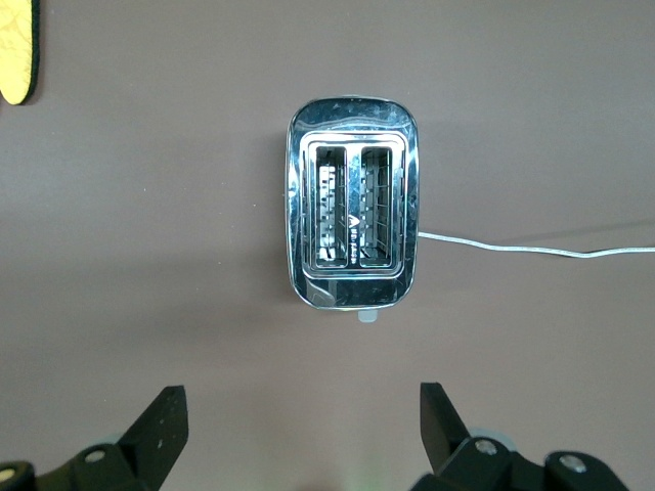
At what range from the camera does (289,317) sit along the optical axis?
655 mm

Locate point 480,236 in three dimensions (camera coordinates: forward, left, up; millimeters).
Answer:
(651, -248, 17)

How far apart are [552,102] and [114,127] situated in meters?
0.688

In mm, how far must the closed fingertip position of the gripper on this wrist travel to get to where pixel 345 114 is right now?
347

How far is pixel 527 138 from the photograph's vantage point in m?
0.633

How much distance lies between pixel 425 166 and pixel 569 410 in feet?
1.668

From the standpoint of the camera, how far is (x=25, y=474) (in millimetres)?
97

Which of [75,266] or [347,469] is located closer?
[75,266]

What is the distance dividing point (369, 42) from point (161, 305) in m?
0.530

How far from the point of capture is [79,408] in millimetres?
657

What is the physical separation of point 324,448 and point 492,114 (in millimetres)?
628

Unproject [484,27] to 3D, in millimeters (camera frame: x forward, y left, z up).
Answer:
(609, -240, 341)

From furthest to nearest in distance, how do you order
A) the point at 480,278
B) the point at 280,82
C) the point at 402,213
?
the point at 480,278 > the point at 280,82 > the point at 402,213

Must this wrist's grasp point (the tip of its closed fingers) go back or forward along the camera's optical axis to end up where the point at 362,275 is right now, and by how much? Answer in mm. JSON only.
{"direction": "forward", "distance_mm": 302}

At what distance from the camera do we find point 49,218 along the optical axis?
0.613m

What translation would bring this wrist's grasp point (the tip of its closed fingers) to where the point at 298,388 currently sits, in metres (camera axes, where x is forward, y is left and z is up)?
(0.508, 0.043, -0.180)

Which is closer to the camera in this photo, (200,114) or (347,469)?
(200,114)

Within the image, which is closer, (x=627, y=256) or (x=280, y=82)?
(x=280, y=82)

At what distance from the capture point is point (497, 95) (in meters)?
0.623

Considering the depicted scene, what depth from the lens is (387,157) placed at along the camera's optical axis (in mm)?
463

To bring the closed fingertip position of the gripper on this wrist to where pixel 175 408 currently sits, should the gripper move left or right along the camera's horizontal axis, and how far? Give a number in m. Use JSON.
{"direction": "left", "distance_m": 0.044}

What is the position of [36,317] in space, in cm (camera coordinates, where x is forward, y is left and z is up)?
(63.3, 47.4, -11.4)

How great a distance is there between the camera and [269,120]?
24.12 inches

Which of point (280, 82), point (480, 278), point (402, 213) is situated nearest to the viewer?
point (402, 213)

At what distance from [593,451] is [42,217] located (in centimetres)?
102.2

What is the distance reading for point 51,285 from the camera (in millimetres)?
627

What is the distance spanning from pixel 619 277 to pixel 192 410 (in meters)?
0.762
